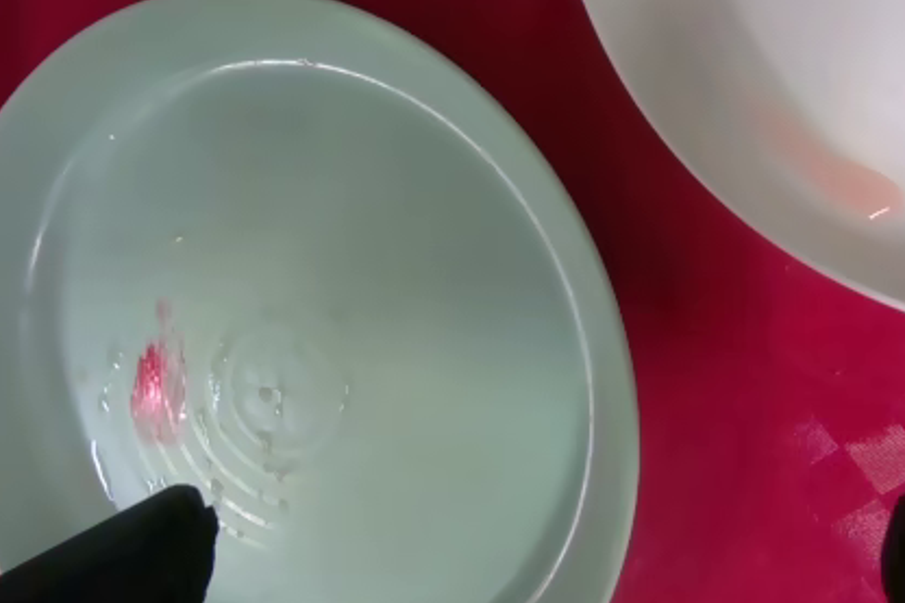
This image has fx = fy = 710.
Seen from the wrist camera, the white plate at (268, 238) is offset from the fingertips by 7 centimeters left.
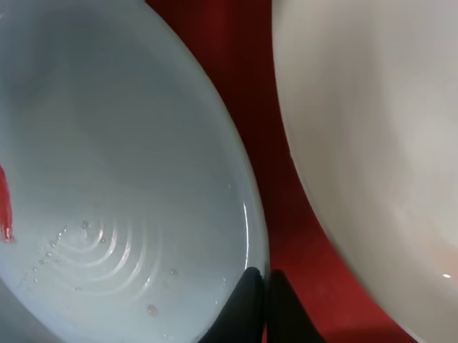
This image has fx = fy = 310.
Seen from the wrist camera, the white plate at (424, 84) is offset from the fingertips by 4 centimeters right.
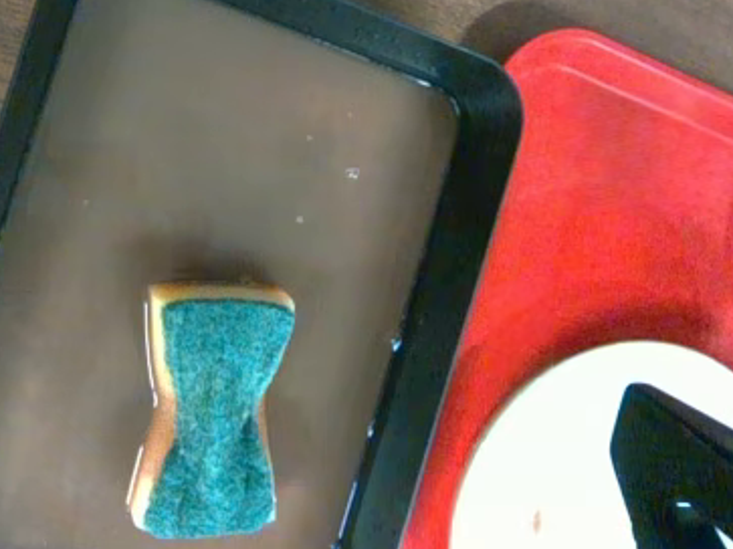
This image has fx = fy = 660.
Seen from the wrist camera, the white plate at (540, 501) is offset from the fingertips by 12 centimeters right.
